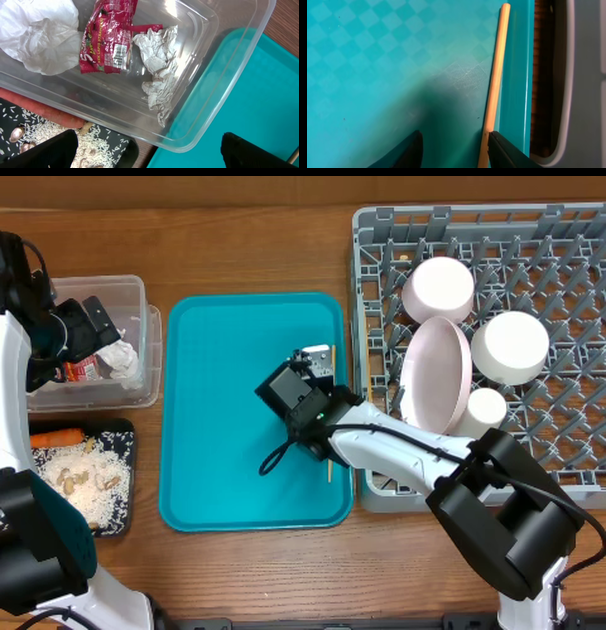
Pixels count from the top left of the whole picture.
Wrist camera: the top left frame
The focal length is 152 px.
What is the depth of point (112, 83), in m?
0.23
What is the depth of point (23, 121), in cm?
22.3
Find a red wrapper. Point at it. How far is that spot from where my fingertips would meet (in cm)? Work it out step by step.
Where the fingertips would meet: at (148, 138), depth ≈ 9.5 cm
Red wrapper: at (110, 38), depth ≈ 20.0 cm
Forward = object depth - fingertip depth = 20.0 - 9.5 = 10.5 cm
Right of the fingertips ≈ -5.2 cm
Down from the fingertips ≈ -9.5 cm
Total distance = √(forward² + right² + down²) = √(10.5² + (-5.2)² + (-9.5)²) = 15.1 cm
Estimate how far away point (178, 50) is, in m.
0.23
